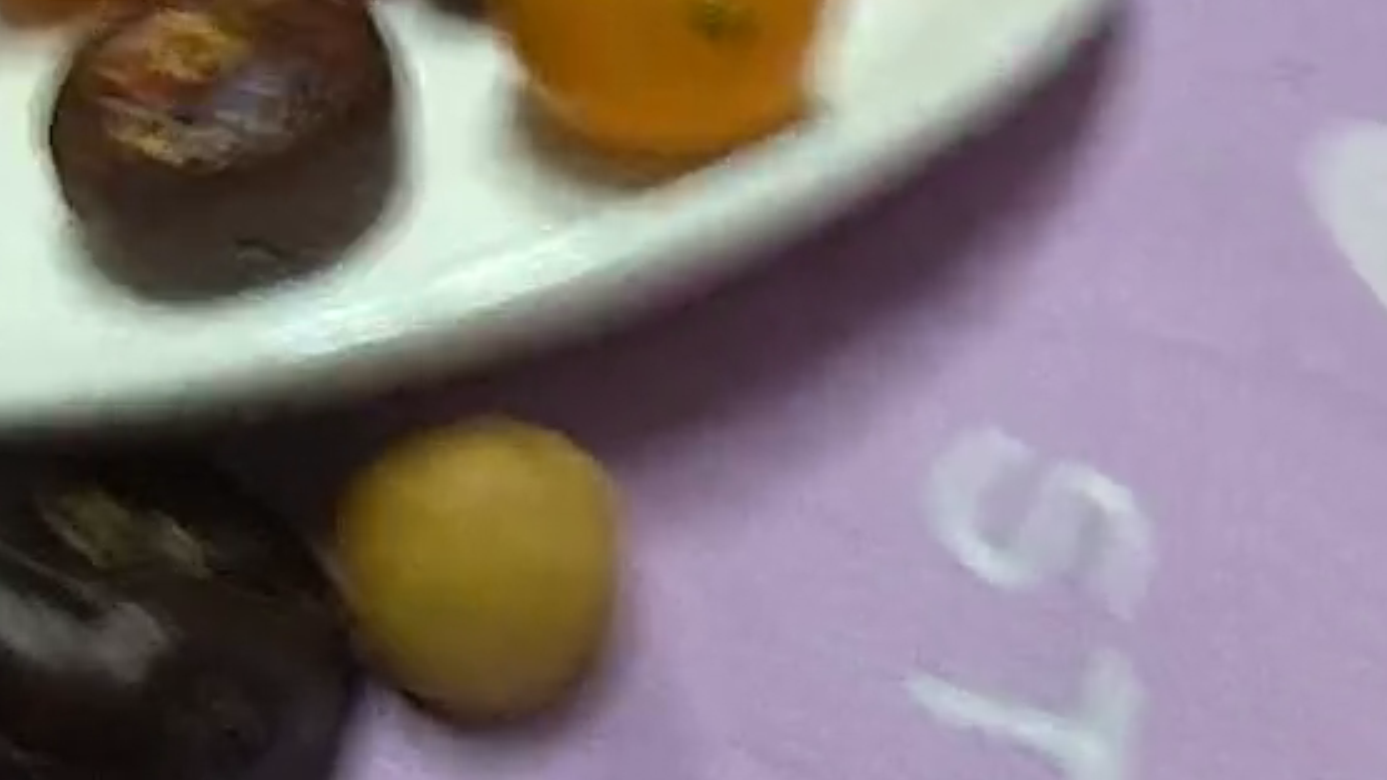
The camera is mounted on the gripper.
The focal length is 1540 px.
<question>Sweeping a vertical line from the image's left edge toward its right, would it reach the small yellow fruit at 476,556 before the large dark wrinkled fruit at 113,646?</question>
<answer>no</answer>
<question>If I exchange the positions of the small yellow fruit at 476,556 and the large dark wrinkled fruit at 113,646, which way does the large dark wrinkled fruit at 113,646 travel in this photo, left or right?</question>
<answer>right</answer>
